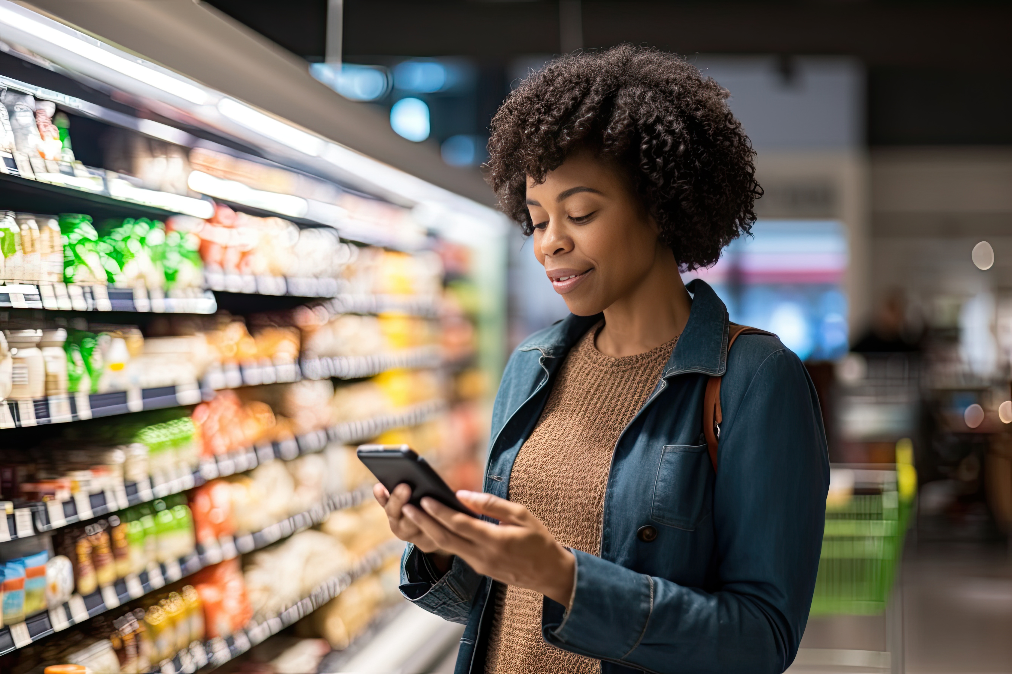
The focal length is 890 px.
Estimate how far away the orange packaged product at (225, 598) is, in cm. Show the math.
Opposite edges: (213, 564), (232, 633)
Actual size: about 25.5 cm
Size in pixels = sqrt((232 - 213)^2 + (633 - 564)^2) = 72 px
Depth = focal length * actual size / size in pixels = 890 * 25.5 / 72 = 315.2 cm
